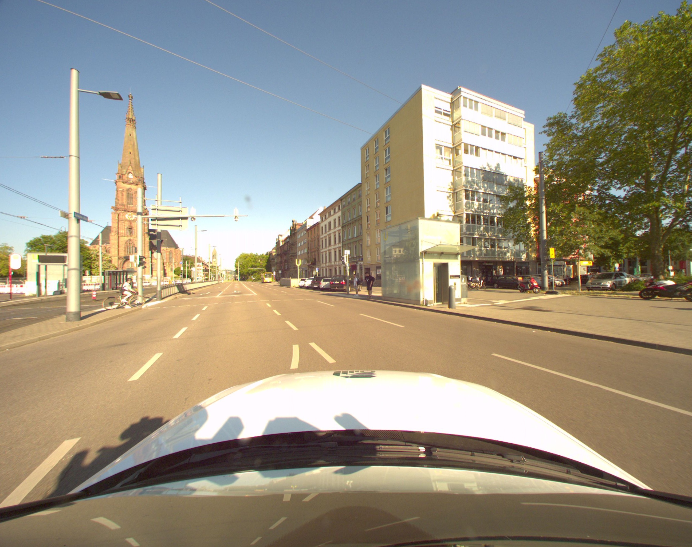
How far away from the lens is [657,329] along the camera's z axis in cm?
673

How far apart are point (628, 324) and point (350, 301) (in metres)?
11.4

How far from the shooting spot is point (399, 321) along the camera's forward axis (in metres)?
8.55

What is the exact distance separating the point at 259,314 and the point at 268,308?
193cm

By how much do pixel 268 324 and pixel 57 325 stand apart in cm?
723

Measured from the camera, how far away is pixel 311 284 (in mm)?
34336

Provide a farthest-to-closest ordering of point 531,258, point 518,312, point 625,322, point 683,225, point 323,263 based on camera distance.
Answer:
point 323,263 > point 531,258 > point 683,225 > point 518,312 > point 625,322

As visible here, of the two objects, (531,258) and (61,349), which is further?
(531,258)

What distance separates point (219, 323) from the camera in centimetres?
857

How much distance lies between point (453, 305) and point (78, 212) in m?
15.8

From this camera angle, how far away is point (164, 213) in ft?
54.2

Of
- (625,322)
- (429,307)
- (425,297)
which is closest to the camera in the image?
(625,322)

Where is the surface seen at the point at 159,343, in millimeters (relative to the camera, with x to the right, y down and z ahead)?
(-4638, 1706, 6267)

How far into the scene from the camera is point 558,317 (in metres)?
8.64

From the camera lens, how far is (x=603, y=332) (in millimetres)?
6299

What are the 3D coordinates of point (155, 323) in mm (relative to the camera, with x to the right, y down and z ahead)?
(-6790, 1759, 9016)

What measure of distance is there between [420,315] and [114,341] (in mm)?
9244

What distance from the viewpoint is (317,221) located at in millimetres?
77677

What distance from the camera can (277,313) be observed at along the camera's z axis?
10.5 meters

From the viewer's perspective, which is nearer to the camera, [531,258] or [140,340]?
[140,340]

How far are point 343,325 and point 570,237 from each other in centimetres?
1938

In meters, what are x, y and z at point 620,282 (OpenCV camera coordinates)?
(23.52, 0.88, 22.55)

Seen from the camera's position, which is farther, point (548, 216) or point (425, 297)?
point (548, 216)
